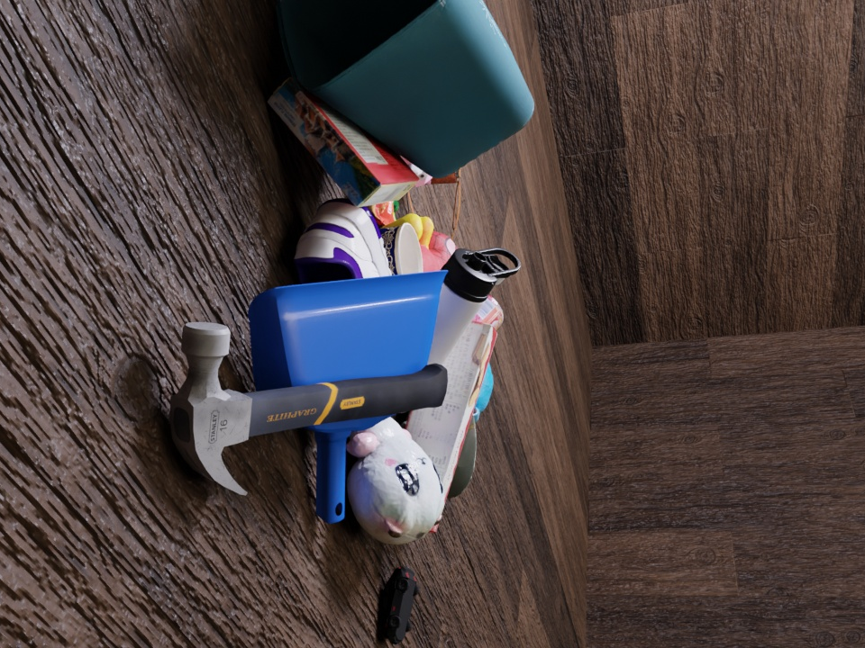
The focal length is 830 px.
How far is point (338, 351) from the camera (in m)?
0.79
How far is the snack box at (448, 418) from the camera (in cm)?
105.8
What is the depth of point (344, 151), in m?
0.87
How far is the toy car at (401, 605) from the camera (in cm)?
102.2
